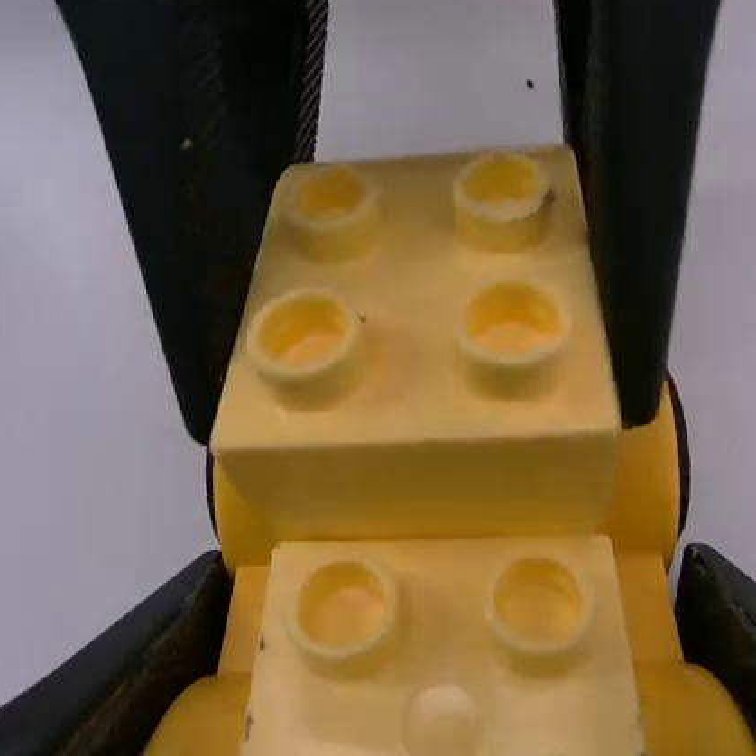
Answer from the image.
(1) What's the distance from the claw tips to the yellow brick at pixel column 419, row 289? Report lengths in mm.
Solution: 49 mm
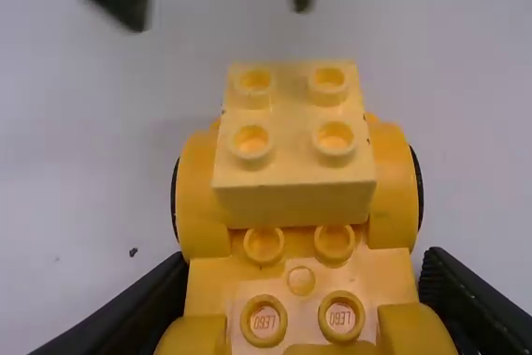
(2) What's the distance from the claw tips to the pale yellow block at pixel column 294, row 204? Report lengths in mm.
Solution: 28 mm
